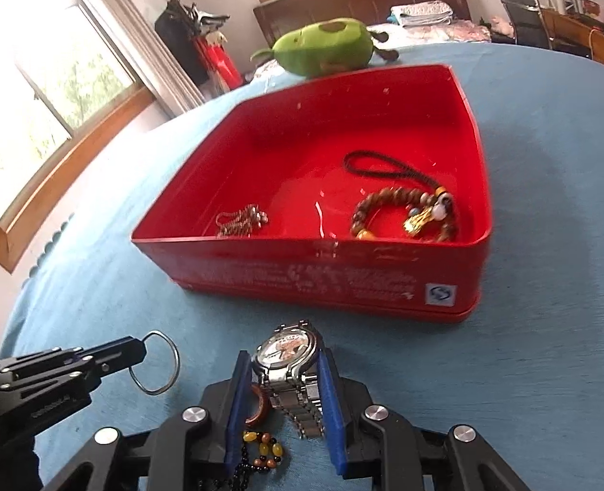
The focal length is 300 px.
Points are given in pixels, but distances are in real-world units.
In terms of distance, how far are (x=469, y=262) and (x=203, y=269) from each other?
0.167m

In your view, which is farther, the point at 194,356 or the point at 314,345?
the point at 194,356

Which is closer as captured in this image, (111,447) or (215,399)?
(111,447)

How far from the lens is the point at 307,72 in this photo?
0.483m

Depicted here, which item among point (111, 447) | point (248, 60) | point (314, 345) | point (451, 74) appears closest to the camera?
point (111, 447)

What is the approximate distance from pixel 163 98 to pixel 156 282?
196.2cm

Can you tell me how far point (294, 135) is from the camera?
350 mm

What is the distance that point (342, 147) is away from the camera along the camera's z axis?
0.305 m

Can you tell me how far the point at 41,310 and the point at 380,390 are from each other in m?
0.581

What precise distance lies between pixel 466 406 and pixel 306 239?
0.119 metres

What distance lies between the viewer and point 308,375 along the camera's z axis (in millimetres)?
114

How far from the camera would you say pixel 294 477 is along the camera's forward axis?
124 mm

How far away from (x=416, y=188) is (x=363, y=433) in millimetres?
186

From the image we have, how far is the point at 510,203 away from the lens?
0.605 feet

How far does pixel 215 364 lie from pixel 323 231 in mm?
130

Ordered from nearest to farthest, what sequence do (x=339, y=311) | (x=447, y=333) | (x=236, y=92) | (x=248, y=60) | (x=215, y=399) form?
1. (x=215, y=399)
2. (x=447, y=333)
3. (x=339, y=311)
4. (x=236, y=92)
5. (x=248, y=60)

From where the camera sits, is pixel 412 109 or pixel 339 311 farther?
pixel 412 109

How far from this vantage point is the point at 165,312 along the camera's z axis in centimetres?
24.2

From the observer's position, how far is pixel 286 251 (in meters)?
0.149

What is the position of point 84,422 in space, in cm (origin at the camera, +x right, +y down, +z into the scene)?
(-21.3, 16.7, 19.2)

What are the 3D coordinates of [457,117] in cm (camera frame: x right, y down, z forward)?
(15.7, -13.3, 25.0)

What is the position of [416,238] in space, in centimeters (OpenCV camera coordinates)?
(8.0, -0.6, 19.5)

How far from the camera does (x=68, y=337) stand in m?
0.287
